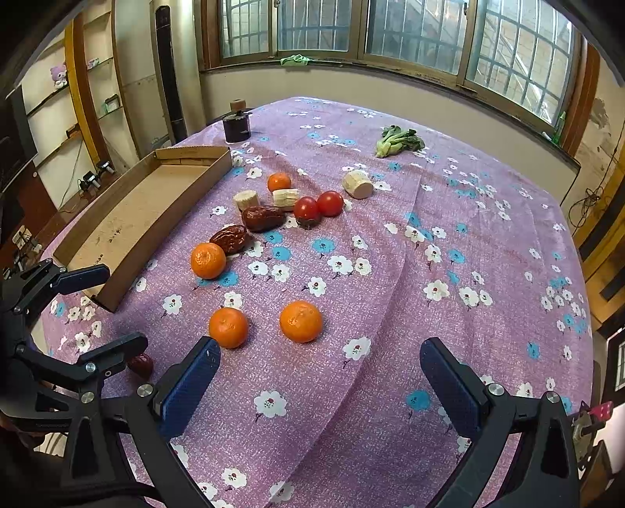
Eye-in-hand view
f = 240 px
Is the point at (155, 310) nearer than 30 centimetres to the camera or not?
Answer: Yep
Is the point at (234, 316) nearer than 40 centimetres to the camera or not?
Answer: Yep
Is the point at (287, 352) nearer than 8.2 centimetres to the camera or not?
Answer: Nope
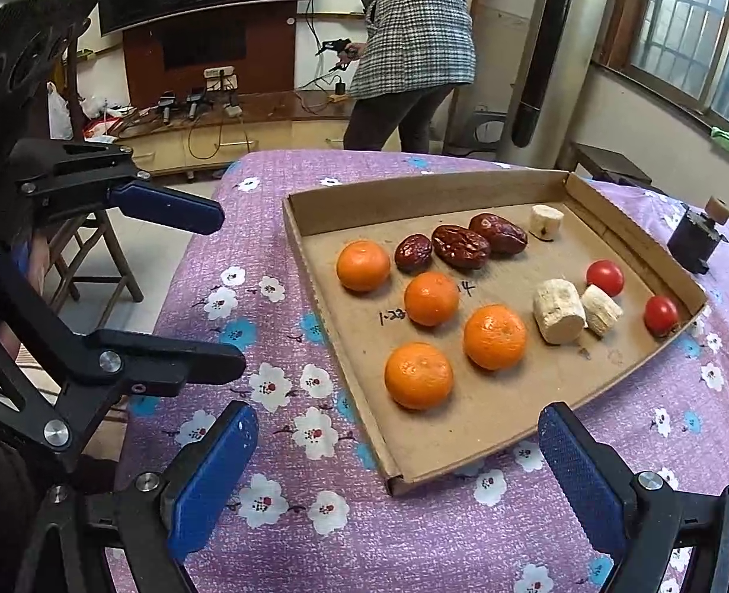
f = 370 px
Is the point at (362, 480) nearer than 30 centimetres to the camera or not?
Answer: Yep
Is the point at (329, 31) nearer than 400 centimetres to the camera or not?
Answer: Yep
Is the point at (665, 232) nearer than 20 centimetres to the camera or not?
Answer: Nope
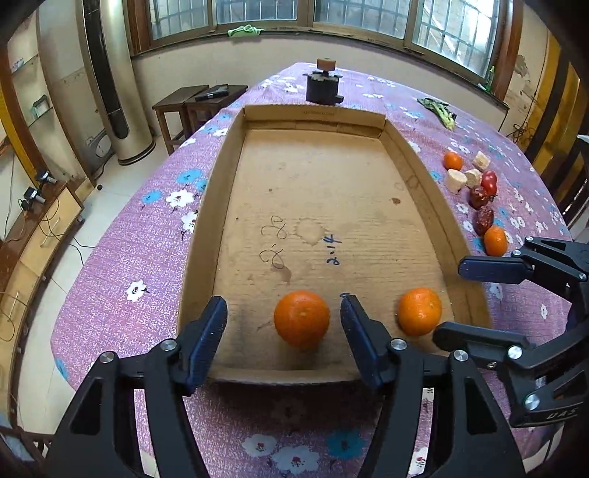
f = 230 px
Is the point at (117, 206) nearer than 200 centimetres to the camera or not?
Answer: Yep
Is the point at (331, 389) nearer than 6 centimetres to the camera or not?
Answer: Nope
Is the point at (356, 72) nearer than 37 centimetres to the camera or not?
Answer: Nope
